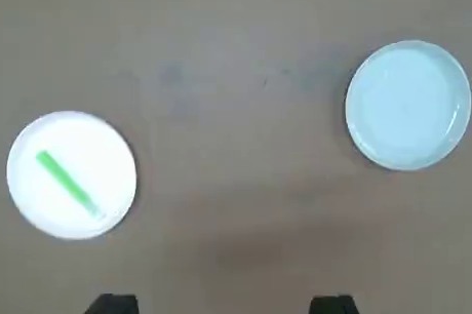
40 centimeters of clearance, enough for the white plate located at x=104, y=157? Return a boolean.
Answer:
True
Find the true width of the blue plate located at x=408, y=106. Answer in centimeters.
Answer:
18.8 centimeters wide.
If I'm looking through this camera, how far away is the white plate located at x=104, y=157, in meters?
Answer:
About 0.573 meters.
